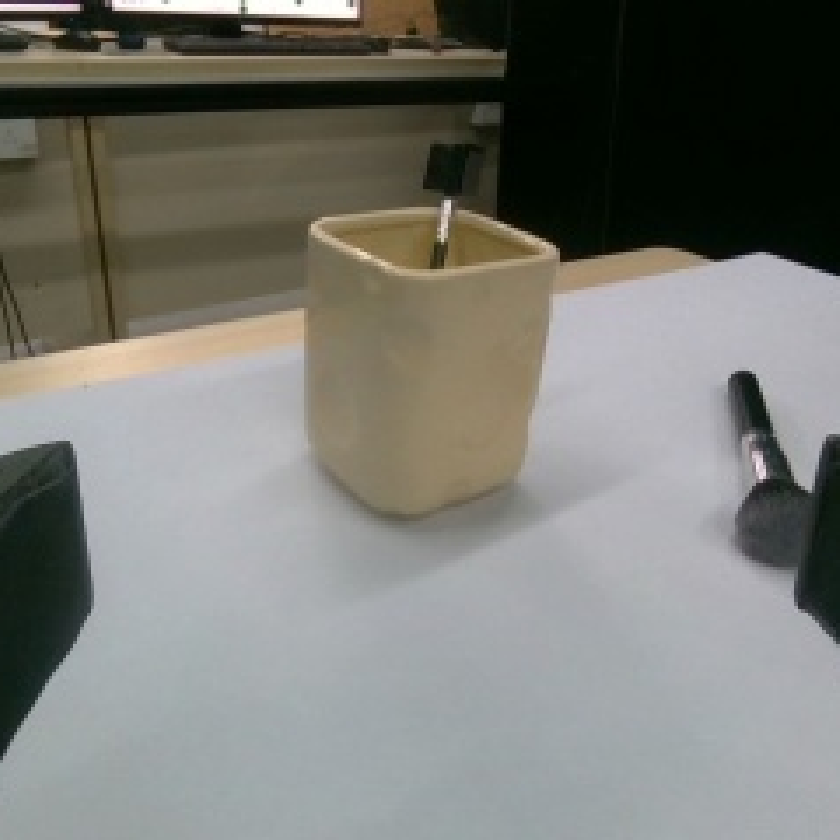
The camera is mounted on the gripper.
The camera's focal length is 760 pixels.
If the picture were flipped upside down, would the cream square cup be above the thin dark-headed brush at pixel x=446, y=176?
Yes
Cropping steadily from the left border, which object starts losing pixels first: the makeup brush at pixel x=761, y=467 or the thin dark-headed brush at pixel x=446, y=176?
The thin dark-headed brush
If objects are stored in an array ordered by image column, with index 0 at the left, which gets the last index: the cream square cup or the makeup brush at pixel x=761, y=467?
The makeup brush
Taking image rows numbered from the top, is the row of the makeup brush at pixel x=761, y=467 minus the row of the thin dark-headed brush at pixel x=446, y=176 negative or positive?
Positive
